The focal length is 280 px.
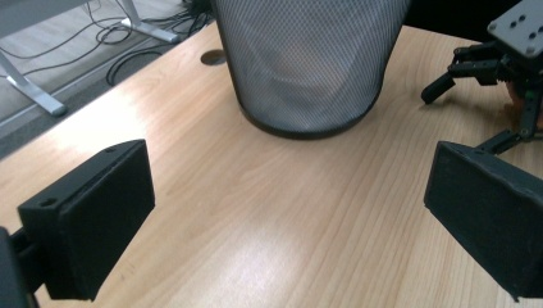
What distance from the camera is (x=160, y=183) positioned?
12.25 inches

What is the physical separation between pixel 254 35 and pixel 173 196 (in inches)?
7.28

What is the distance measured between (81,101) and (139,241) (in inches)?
59.44

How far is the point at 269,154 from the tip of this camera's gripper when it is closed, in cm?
21.5

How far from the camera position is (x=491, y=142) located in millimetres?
286

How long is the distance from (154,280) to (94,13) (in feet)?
8.263

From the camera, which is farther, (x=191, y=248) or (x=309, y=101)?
(x=309, y=101)

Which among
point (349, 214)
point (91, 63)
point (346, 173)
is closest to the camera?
point (349, 214)

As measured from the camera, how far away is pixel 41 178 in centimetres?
32.3

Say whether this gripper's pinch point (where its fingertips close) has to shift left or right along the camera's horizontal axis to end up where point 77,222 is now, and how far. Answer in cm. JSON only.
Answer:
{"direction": "left", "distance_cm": 5.1}

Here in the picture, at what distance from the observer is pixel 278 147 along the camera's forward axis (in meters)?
0.333

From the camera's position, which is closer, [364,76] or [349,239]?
[349,239]

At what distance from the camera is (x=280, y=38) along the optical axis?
0.251m

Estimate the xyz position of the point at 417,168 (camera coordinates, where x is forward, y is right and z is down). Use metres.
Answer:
(0.306, 0.160, 0.016)

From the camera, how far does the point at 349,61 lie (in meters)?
0.269

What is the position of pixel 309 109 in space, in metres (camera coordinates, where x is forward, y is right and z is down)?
(0.307, 0.041, -0.049)

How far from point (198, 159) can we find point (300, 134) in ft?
0.410

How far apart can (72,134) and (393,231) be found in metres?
0.407

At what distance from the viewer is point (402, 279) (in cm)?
23.6

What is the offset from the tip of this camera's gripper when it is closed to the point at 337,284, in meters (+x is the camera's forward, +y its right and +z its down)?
(0.125, 0.046, 0.109)

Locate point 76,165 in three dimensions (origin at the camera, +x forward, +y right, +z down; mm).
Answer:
(334, -237, 13)

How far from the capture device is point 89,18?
204.2cm

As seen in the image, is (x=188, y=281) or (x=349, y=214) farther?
(x=349, y=214)

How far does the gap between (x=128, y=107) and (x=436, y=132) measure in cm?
41.0

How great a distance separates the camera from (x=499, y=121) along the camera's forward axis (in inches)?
13.45

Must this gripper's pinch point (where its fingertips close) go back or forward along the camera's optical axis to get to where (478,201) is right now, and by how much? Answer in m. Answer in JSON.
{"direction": "back", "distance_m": 0.040}

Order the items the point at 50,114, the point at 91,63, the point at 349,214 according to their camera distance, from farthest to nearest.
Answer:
the point at 91,63 → the point at 50,114 → the point at 349,214
